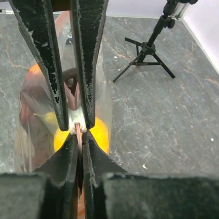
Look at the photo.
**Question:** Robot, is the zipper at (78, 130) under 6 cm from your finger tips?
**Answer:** Yes

